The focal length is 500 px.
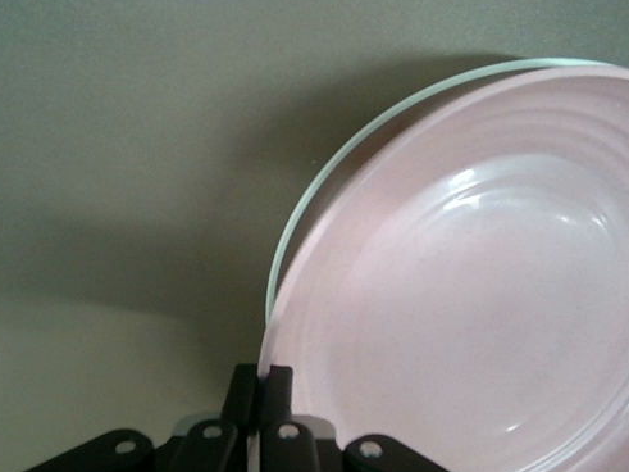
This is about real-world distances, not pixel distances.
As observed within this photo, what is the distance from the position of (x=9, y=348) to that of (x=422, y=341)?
0.18m

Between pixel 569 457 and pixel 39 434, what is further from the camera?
pixel 39 434

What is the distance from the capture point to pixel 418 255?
168mm

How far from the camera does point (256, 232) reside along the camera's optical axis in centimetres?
20.7

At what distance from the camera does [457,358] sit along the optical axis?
0.19 m

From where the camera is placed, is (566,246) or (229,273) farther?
(229,273)

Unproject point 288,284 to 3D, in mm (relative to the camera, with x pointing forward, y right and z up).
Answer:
(134, -7, -13)

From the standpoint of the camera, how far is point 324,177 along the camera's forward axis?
0.19 m

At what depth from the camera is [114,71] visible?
0.18 metres

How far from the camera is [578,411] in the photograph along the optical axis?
19.6 centimetres

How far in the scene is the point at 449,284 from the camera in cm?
17.5

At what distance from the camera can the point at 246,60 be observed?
0.592 feet

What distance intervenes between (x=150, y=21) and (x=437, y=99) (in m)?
0.11

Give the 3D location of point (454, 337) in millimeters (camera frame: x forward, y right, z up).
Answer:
(183, 50, -37)

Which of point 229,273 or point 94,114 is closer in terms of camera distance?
point 94,114

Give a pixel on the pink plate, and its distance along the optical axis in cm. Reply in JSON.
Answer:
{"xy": [493, 311], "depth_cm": 18.2}

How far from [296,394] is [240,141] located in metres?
0.10

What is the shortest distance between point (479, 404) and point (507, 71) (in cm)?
12.8
